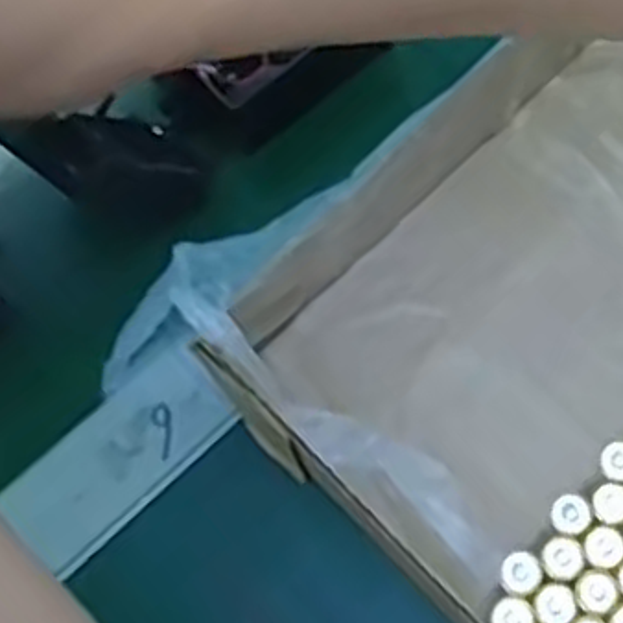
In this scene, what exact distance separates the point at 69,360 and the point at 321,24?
10.01 inches

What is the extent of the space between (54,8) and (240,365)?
13.4cm

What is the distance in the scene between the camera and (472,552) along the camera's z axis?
41.2cm

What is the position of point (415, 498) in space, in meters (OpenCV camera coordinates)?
(0.039, 0.067, 0.420)

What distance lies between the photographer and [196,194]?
1.589 feet

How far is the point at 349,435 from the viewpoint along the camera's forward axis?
0.431m

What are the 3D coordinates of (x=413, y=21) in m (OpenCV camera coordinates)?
(0.032, -0.094, 0.354)

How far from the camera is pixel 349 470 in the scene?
424 millimetres

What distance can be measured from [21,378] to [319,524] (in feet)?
0.588

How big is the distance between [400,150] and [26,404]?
0.749ft

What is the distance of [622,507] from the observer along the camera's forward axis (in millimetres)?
366

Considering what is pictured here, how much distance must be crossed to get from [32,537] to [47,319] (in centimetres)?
12.1

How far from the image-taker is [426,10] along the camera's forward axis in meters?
0.349

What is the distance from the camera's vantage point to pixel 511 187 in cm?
45.8

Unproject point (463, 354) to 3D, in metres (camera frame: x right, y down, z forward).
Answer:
(0.059, 0.017, 0.439)

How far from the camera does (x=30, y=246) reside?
0.528 meters

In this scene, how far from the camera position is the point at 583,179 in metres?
0.452
